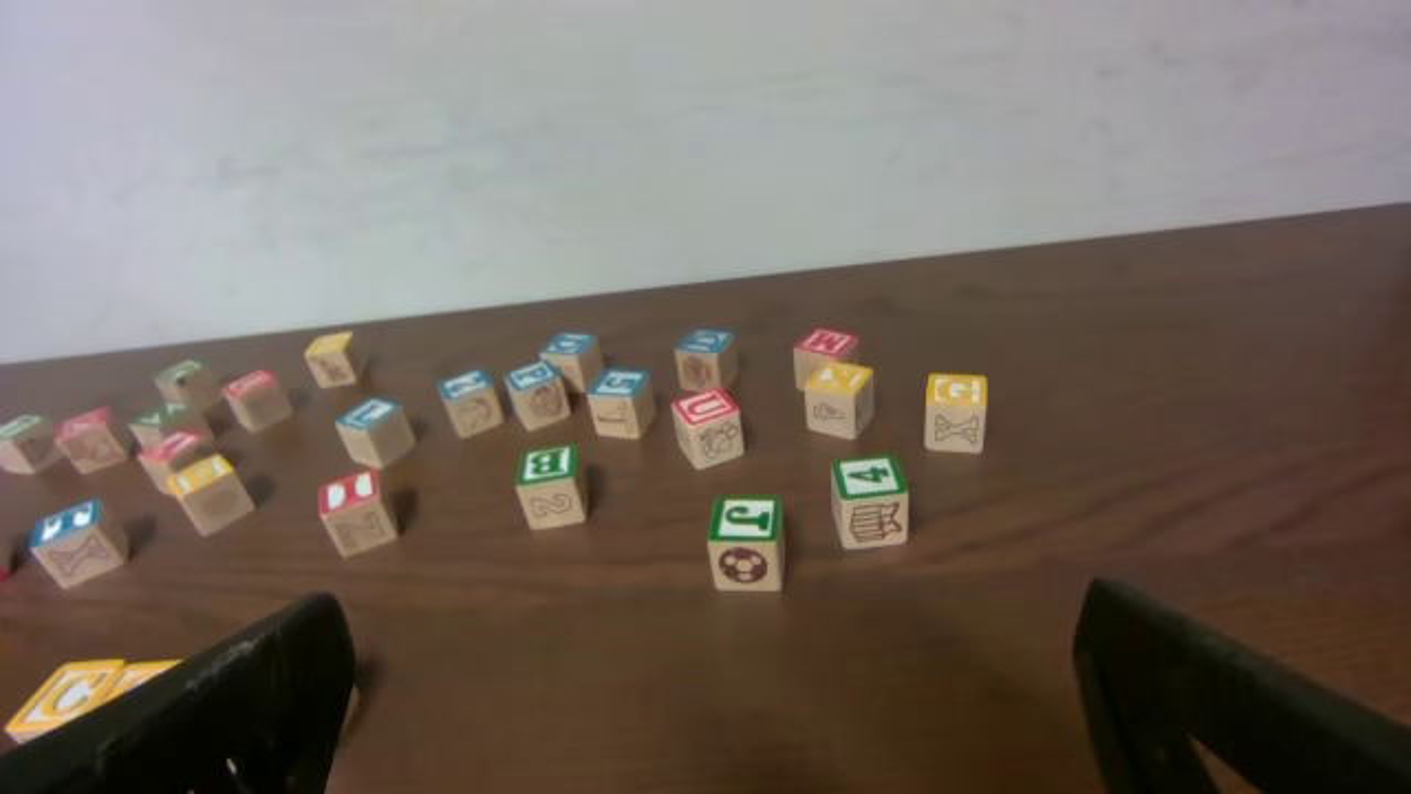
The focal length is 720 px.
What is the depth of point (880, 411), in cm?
42.3
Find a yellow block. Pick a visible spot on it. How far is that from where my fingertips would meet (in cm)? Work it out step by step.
Where the fingertips would meet: at (696, 656), depth ≈ 9.5 cm
Yellow block: at (953, 389), depth ≈ 37.7 cm
Ahead = object depth - fingertip depth = 37.7 - 9.5 = 28.2 cm
Right of the fingertips ≈ 13.5 cm
Down from the fingertips ≈ -3.7 cm
Total distance = sqrt(ahead^2 + right^2 + down^2) = sqrt(28.2^2 + 13.5^2 + (-3.7)^2) = 31.5 cm
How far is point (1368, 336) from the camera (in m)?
0.422
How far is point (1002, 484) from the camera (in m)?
0.356
